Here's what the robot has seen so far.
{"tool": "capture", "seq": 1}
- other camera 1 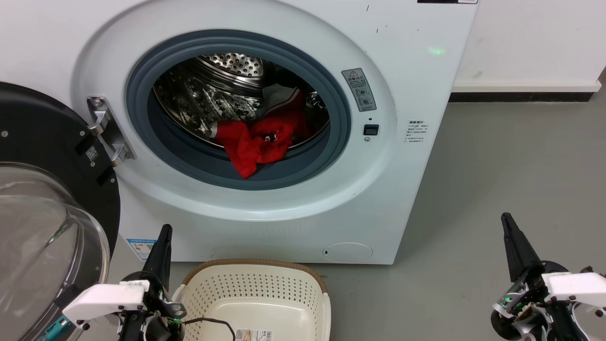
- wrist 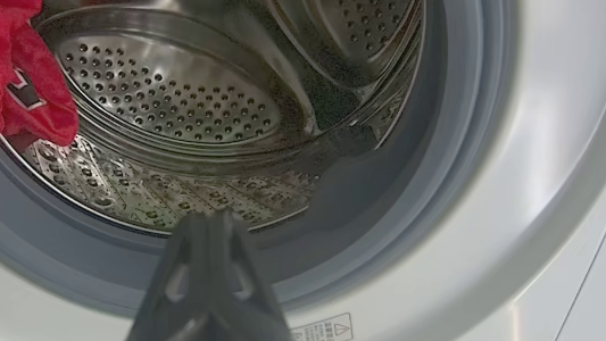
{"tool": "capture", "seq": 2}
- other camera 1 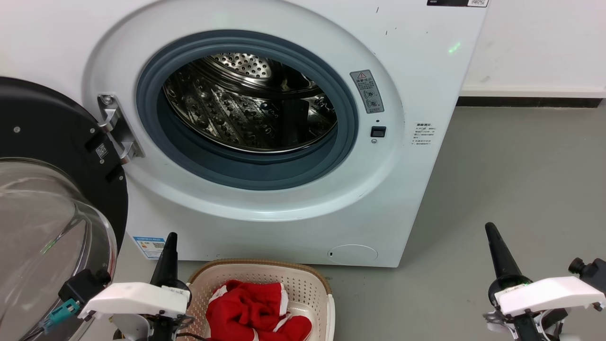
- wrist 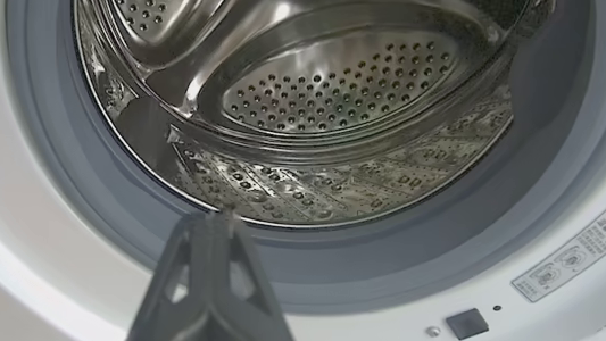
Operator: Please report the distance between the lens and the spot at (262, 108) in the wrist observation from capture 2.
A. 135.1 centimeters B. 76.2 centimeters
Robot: B
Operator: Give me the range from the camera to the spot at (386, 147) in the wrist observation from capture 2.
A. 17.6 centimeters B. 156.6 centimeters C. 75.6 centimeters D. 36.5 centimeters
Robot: C
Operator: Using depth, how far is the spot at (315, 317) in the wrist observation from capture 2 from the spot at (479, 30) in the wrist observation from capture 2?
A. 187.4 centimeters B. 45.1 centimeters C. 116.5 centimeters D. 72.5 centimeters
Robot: B
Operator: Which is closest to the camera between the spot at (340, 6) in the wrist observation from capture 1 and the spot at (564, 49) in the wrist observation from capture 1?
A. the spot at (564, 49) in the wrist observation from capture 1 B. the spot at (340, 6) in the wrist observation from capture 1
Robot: A
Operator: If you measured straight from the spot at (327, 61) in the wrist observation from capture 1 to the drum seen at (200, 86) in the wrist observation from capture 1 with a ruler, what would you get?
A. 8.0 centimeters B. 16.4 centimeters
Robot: B
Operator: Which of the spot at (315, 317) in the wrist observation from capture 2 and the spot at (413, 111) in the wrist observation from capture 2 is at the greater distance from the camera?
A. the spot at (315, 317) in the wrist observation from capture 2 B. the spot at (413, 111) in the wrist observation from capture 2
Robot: B
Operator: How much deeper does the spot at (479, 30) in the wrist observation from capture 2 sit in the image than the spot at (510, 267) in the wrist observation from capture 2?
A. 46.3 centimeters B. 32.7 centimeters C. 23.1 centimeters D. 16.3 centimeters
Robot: B
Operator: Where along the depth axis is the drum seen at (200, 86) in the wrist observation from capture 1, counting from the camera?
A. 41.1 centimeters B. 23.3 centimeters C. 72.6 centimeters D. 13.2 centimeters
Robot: C
